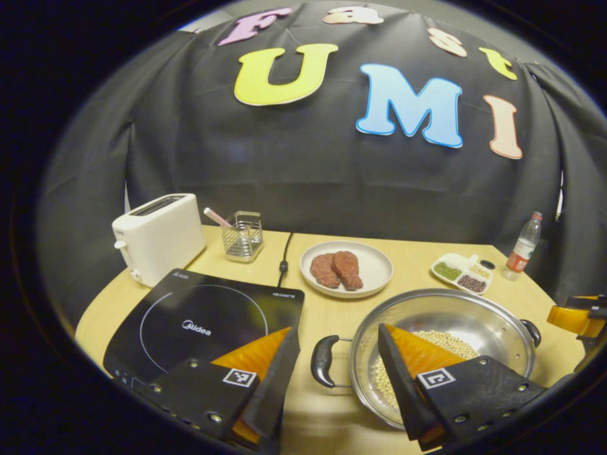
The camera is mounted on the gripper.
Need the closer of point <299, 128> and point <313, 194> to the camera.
point <299, 128>
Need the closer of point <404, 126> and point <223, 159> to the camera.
point <404, 126>
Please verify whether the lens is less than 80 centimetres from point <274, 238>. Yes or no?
yes
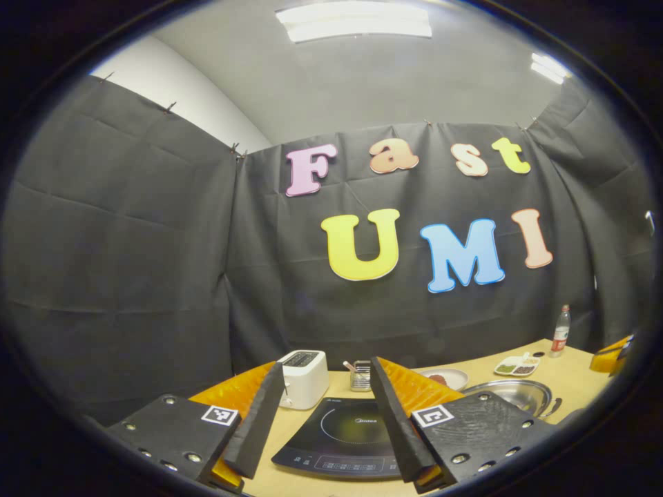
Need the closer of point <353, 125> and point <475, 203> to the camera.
point <475, 203>
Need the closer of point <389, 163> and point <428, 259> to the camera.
point <428, 259>
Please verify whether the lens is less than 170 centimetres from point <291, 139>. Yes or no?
no
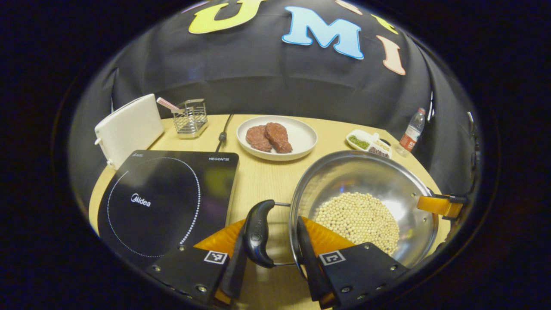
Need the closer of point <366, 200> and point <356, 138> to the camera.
point <366, 200>
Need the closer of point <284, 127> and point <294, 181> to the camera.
point <294, 181>
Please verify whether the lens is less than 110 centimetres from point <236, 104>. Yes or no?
yes
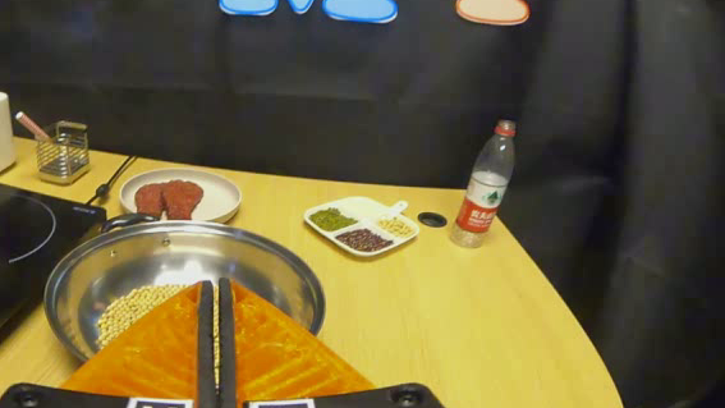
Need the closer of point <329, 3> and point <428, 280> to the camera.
point <428, 280>
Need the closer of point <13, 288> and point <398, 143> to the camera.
point <13, 288>
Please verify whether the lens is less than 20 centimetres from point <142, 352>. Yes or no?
yes
